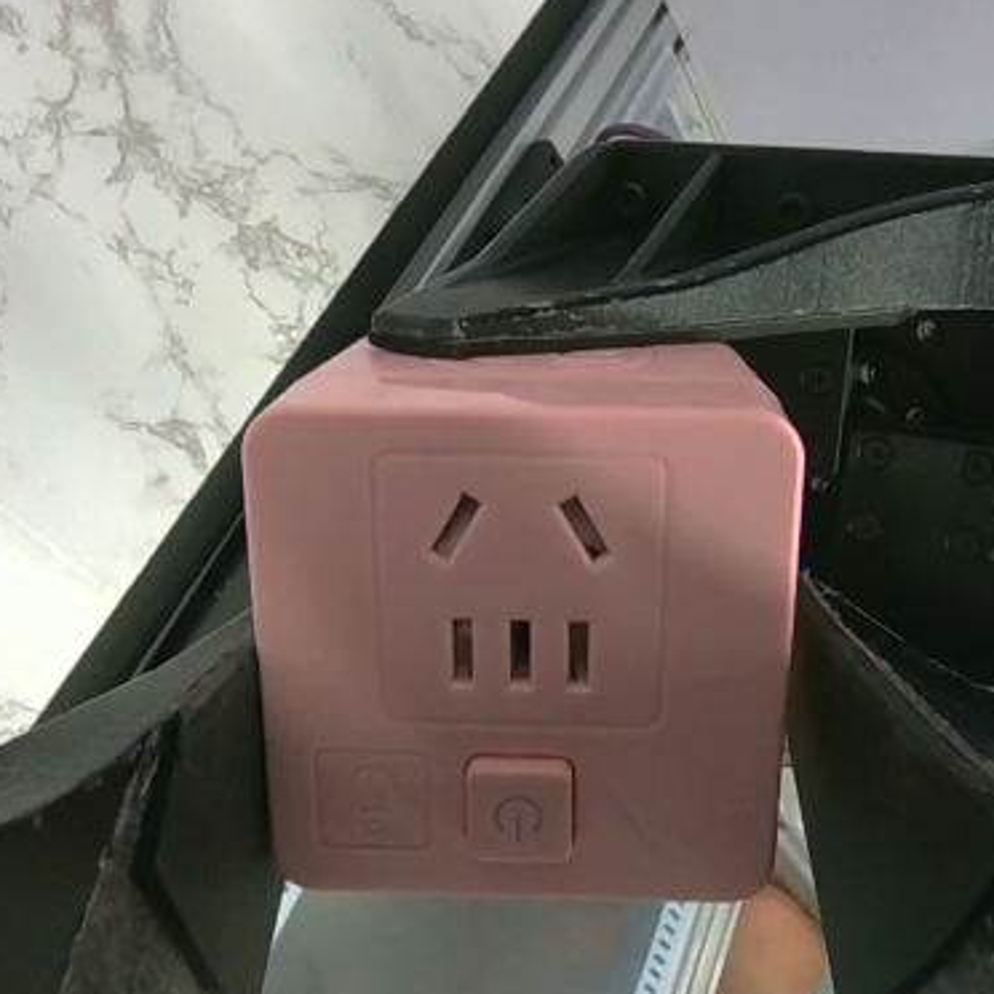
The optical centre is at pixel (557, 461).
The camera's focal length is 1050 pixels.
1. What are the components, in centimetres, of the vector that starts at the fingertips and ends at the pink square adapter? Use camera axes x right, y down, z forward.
(-0.1, -0.8, -4.0)
